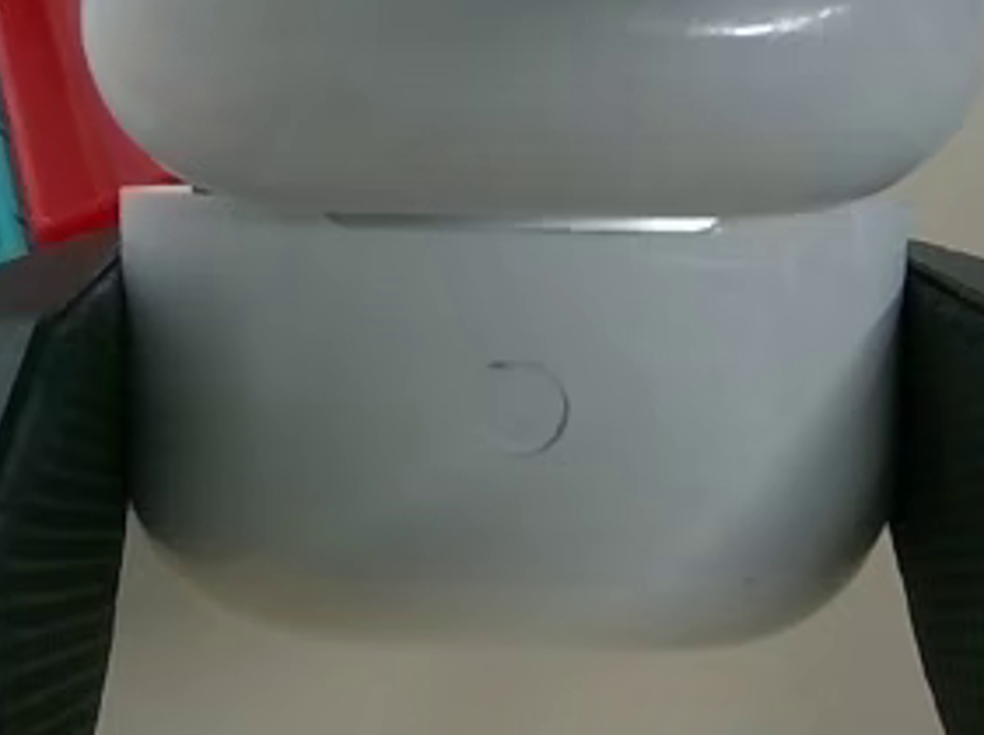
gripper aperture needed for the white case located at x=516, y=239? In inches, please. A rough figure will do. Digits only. 1
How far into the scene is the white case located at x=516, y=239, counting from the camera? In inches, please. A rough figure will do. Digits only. 3
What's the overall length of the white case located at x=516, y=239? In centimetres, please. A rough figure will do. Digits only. 5
